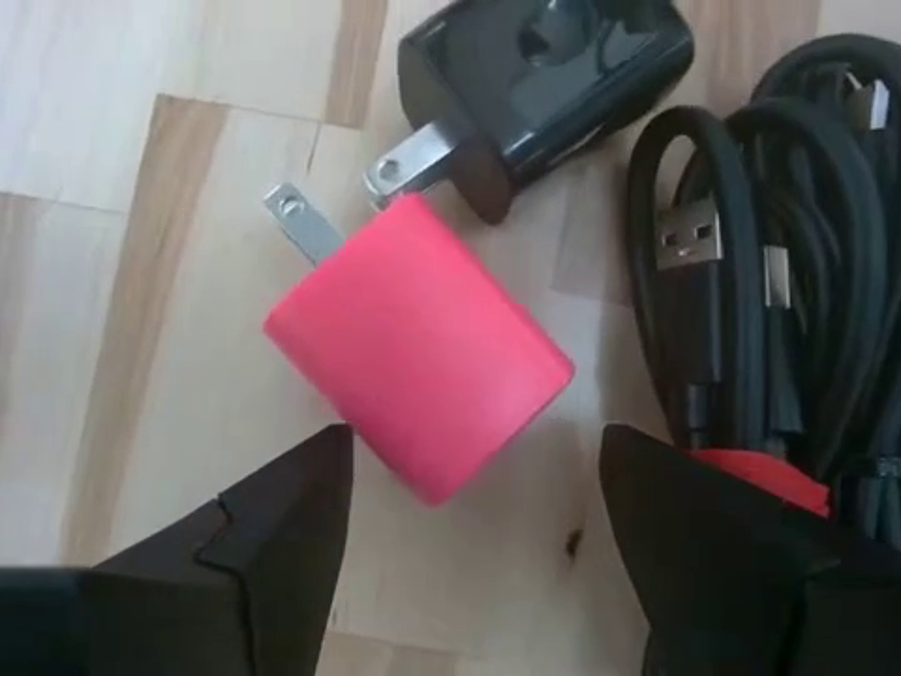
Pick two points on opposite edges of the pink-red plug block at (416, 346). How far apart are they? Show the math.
Physical size ≈ 5.8 cm
Edges: (276, 192), (506, 444)
Size in pixels = √((506 - 276)² + (444 - 192)²) = 341 px
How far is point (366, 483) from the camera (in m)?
0.12
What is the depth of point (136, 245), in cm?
12.5
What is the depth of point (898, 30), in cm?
12.9
